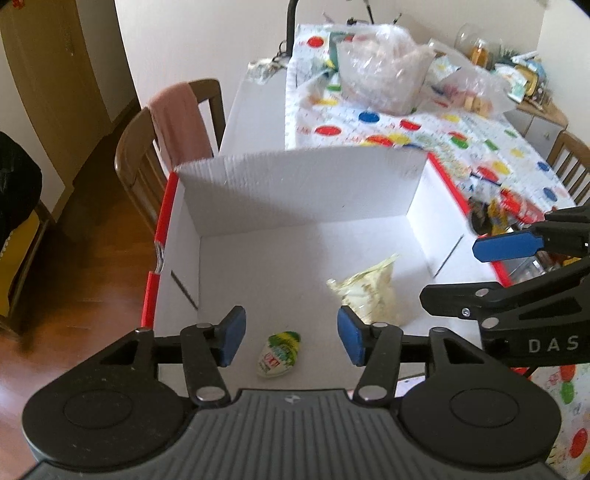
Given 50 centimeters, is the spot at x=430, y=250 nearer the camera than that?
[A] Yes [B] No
[A]
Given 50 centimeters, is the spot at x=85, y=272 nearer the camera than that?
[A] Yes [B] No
[B]
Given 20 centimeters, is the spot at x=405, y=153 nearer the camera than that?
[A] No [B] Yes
[A]
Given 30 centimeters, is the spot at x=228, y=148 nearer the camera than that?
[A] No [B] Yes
[A]
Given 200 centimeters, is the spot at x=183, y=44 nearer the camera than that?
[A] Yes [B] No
[A]
